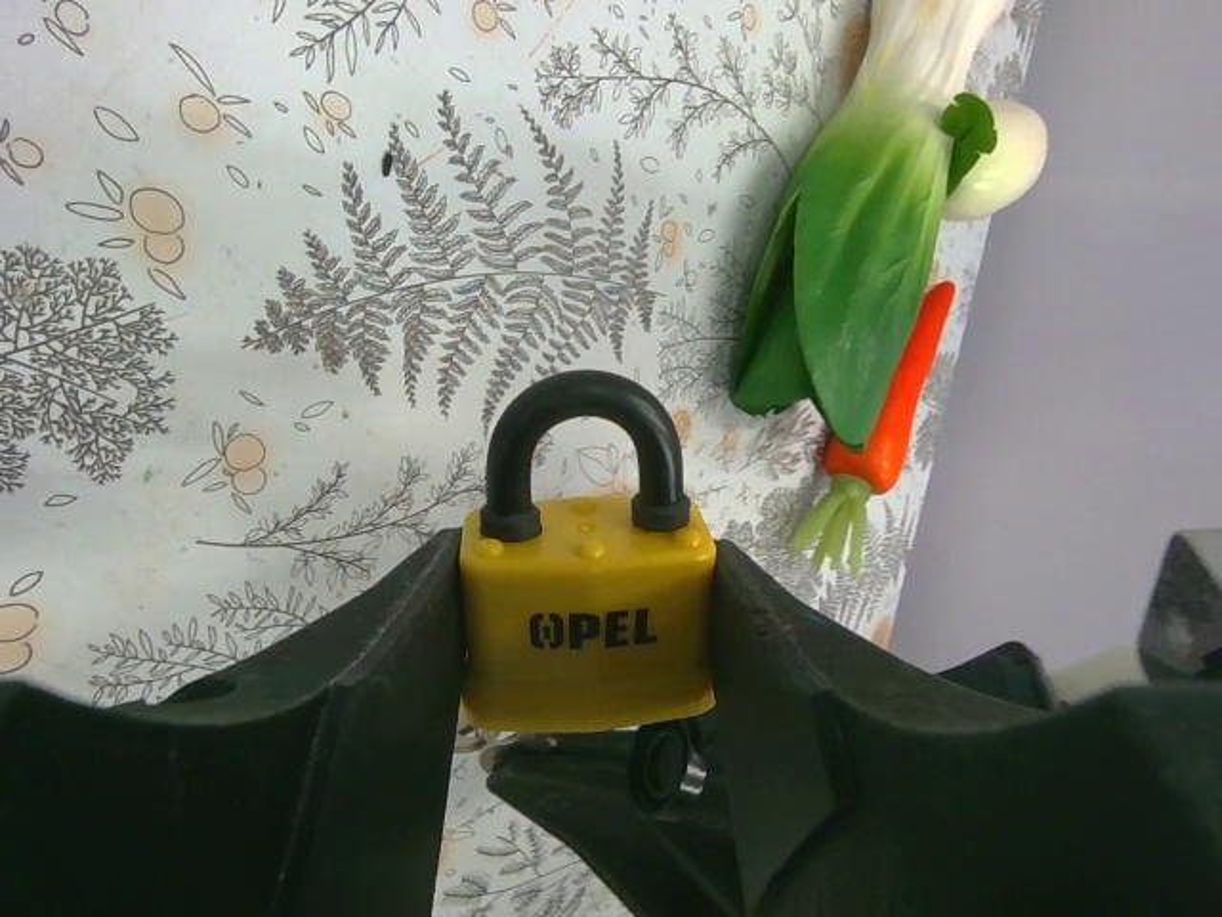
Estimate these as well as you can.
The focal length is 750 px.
Which direction, right or left from the camera's perspective, does the toy carrot travel if someone pushes it directly toward the black shackle? Left
Told to pick the object farther left in the photo, which should the robot choose: the padlock or the toy carrot? The padlock
With +z pointing forward from the camera, does the toy carrot have the lesser z coordinate compared with the padlock? No
If the two objects were slid sideways until they lined up along the camera's line of sight, which would be blocked from view, the toy carrot or the black shackle? The toy carrot
